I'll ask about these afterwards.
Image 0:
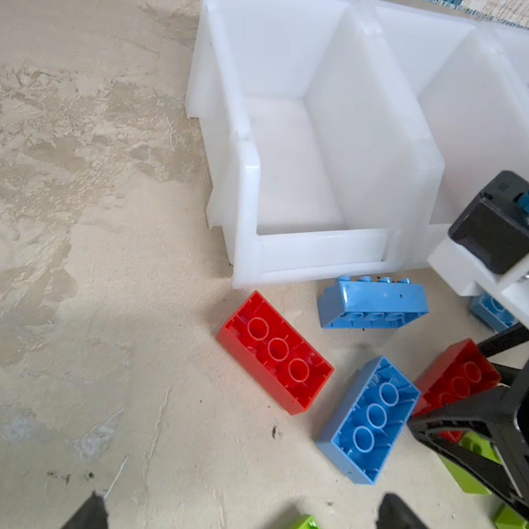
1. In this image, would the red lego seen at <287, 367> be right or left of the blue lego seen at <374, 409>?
left
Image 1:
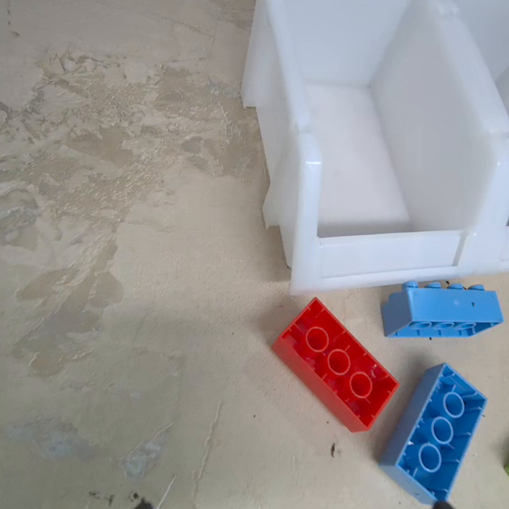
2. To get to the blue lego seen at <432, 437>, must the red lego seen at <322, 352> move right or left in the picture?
right
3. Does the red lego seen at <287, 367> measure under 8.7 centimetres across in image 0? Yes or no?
yes
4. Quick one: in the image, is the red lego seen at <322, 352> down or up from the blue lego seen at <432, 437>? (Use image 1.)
up
